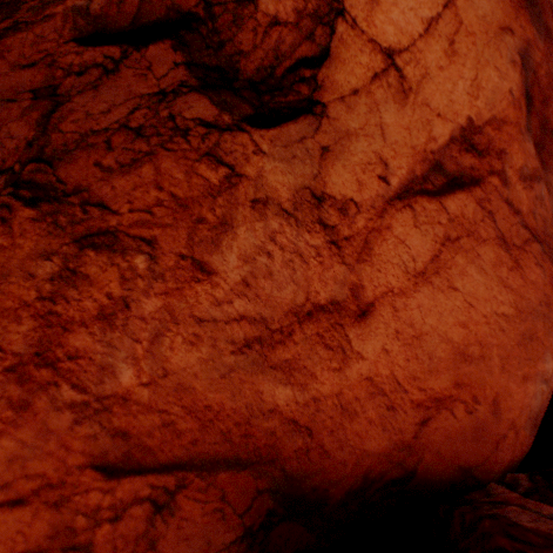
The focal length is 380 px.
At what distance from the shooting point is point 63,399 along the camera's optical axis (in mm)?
4721

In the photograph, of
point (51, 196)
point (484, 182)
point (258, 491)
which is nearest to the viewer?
point (51, 196)

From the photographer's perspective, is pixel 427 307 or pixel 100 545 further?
pixel 427 307

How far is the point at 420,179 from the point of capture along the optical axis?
690cm

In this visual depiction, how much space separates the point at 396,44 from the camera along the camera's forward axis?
23.4ft

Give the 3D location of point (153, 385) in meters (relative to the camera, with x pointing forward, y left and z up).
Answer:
(5.15, 1.71, -1.53)

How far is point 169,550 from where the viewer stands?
4997 millimetres

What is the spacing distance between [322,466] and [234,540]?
1.82 meters

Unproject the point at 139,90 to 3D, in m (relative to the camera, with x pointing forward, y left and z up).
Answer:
(6.98, 2.44, 3.27)

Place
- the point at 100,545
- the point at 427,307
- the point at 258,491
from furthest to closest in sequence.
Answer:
the point at 427,307
the point at 258,491
the point at 100,545

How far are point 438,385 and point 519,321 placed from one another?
2.24 metres

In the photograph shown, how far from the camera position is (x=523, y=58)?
25.2ft

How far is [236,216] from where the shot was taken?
586 cm

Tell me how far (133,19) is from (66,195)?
419 centimetres

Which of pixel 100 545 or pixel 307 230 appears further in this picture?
pixel 307 230

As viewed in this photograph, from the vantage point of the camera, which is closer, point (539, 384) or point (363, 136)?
point (363, 136)

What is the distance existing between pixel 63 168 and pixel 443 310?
6.59 metres

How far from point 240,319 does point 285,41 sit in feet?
17.0

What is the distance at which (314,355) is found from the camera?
6041 mm

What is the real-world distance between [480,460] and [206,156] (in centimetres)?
777

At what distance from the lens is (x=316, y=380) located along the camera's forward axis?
605 centimetres

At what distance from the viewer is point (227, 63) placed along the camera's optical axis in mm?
7232

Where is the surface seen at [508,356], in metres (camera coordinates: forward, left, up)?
(7.36, -4.66, -1.62)
